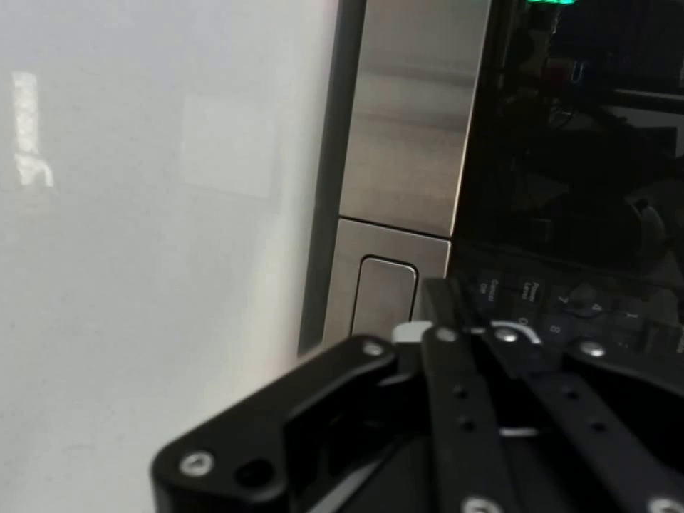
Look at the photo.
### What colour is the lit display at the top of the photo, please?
Bright green

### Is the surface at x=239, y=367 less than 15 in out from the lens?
yes

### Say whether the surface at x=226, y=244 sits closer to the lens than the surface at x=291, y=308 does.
yes

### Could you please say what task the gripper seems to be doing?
It seems to be reaching towards the control panel of an appliance that looks like a microwave, perhaps to press a button.

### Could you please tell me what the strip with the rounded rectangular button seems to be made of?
It seems to be made of brushed metal, perhaps stainless steel.

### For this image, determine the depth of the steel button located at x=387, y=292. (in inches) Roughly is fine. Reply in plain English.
The distance from the camera to the steel button located at x=387, y=292 is 11 in.

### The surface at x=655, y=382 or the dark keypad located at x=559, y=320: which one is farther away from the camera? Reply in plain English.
Out of the surface at x=655, y=382 and the dark keypad located at x=559, y=320, the one further from the camera is the dark keypad located at x=559, y=320.

